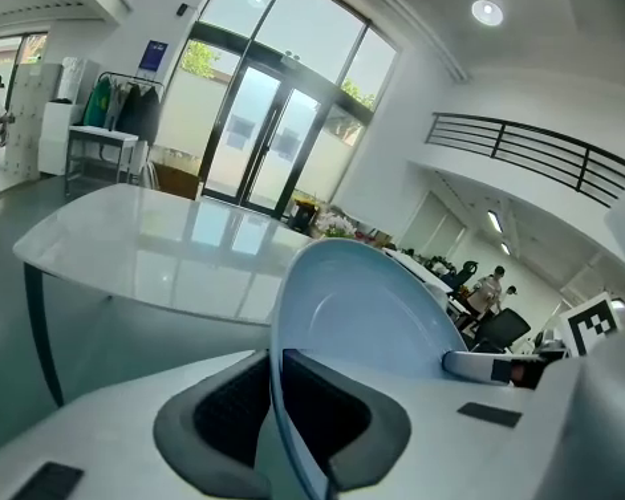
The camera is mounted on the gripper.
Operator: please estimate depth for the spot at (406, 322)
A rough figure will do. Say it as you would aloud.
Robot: nineteen centimetres
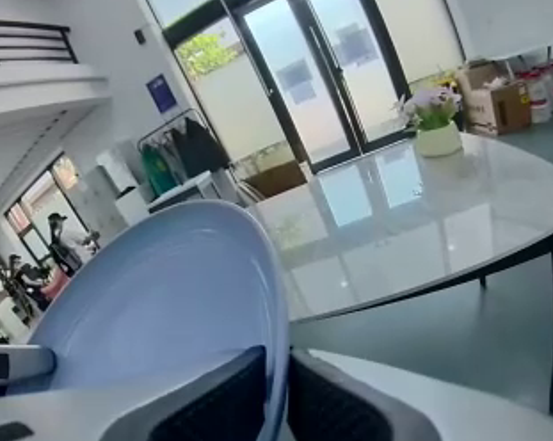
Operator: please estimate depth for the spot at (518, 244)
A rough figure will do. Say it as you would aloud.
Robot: thirty centimetres
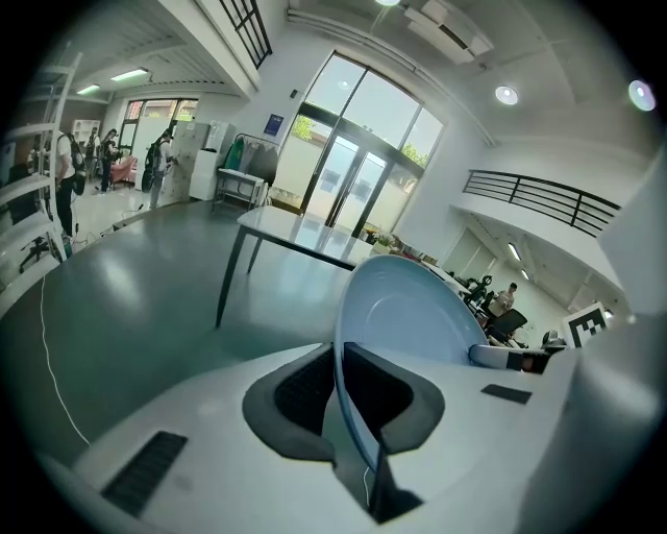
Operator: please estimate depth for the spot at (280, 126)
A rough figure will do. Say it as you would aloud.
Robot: two hundred forty-nine centimetres
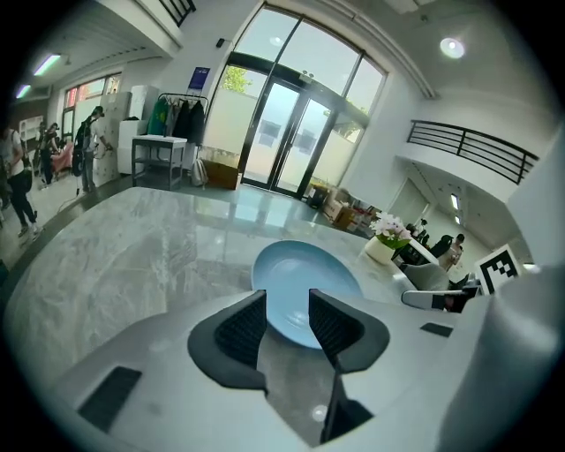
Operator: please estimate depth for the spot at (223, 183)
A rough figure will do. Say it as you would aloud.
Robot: two hundred thirty-one centimetres
